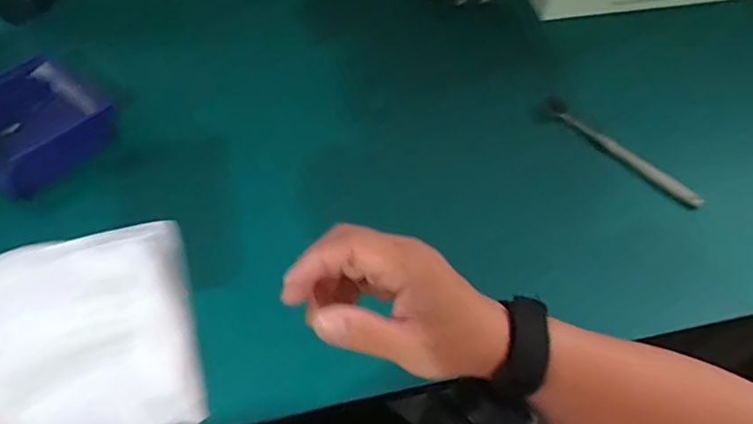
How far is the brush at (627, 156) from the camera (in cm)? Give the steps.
Edge pixels: (543, 102), (703, 205)
Actual size across the line of sight: about 17.9 cm
Size in the image = sqrt((703 - 543)^2 + (205 - 102)^2) = 190 px
Focal length: about 580 px
Depth = focal length * actual size / size in the image = 580 * 17.9 / 190 = 54.6 cm
